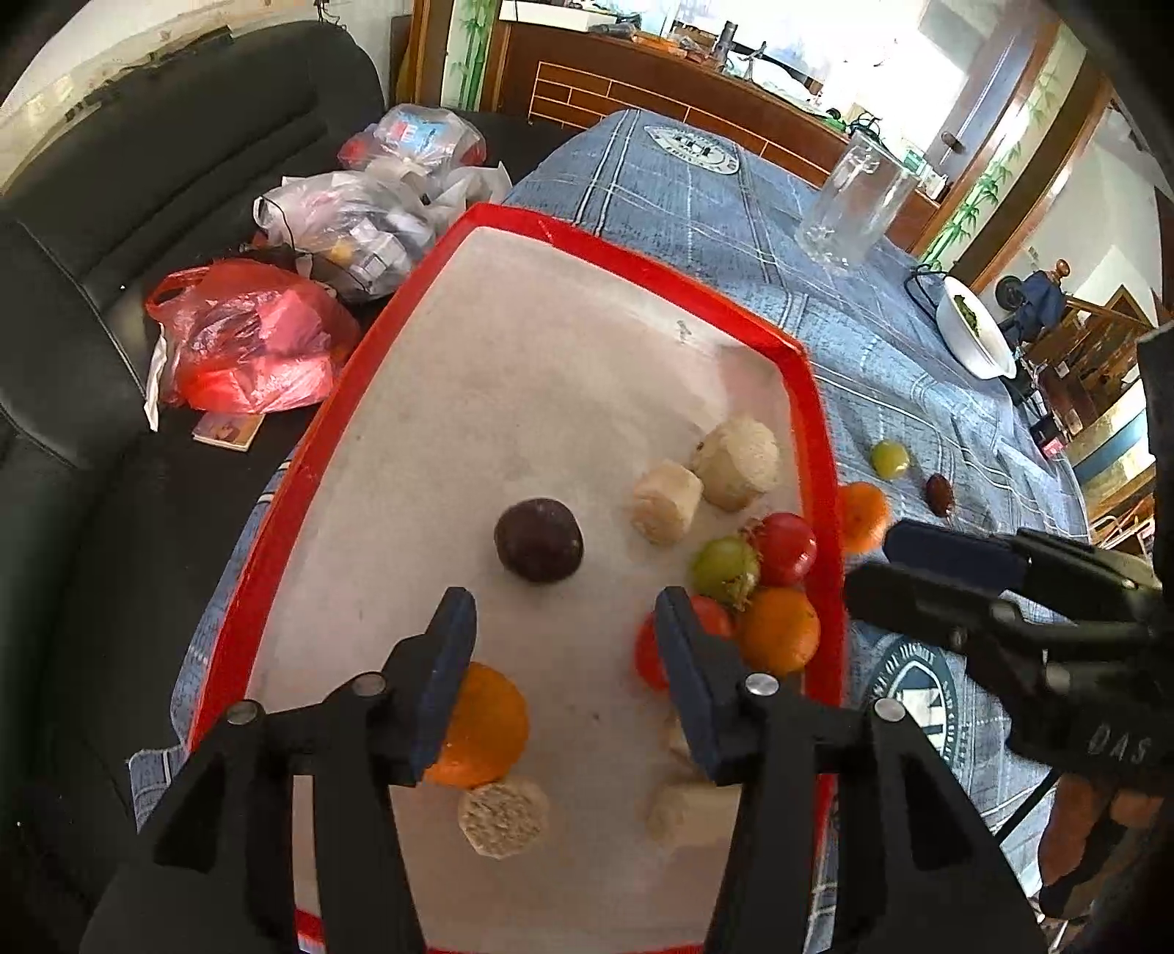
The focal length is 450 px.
Is the green grape located at (890, 459) nearer to the camera than the red-rimmed tray located at (295, 630), or the other way round?
The red-rimmed tray is in front.

What's the dark purple round fruit located at (536, 534)'s width? Use inches.
About 1.1 in across.

Guess how far the dark purple round fruit located at (536, 534) is from the lens. Use inches.
It's about 5.5 in away.

